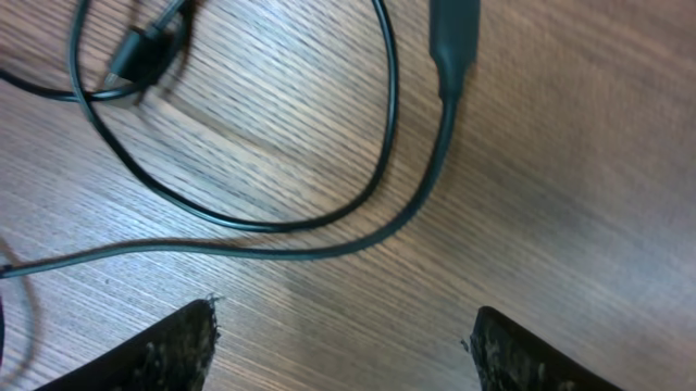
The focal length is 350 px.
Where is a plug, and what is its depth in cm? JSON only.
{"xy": [458, 20], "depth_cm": 11.3}
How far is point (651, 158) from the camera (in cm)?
12.7
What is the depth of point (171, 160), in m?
0.139
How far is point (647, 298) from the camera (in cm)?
14.2
